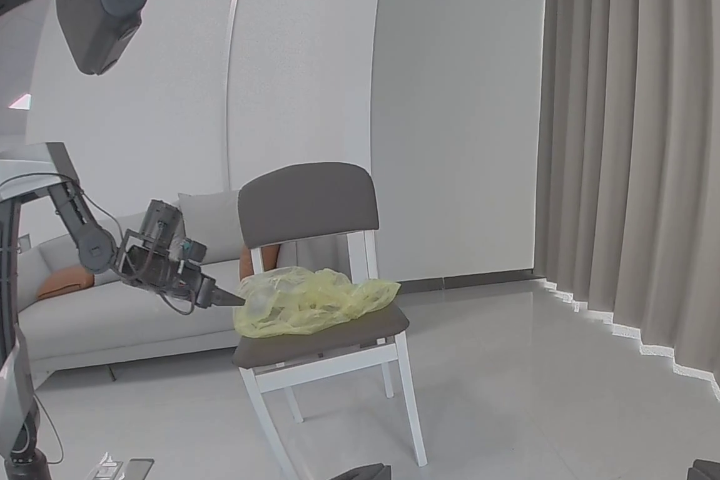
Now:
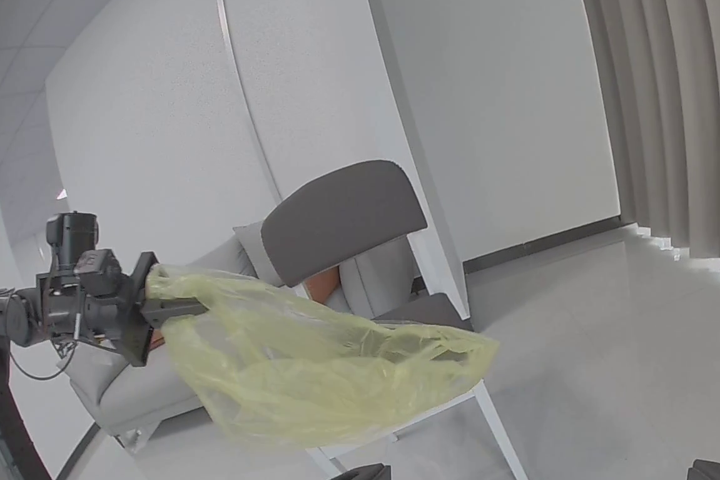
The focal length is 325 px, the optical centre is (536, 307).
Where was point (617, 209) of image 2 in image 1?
[530, 263]
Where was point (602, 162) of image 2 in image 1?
[526, 220]
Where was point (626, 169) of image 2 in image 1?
[545, 229]
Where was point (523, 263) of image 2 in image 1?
[440, 295]
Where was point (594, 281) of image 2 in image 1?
[502, 317]
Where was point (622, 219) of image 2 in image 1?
[533, 273]
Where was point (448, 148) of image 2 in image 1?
[395, 176]
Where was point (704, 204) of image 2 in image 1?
[604, 265]
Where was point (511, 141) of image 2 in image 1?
[451, 184]
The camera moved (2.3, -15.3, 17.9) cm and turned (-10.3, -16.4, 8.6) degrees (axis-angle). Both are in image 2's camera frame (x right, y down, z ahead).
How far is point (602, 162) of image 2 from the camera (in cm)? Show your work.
Match in image 1: (526, 220)
Lens distortion: too large to triangulate
Depth ≈ 197.8 cm
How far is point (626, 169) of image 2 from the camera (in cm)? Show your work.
Match in image 1: (545, 229)
Lens distortion: too large to triangulate
Depth ≈ 192.1 cm
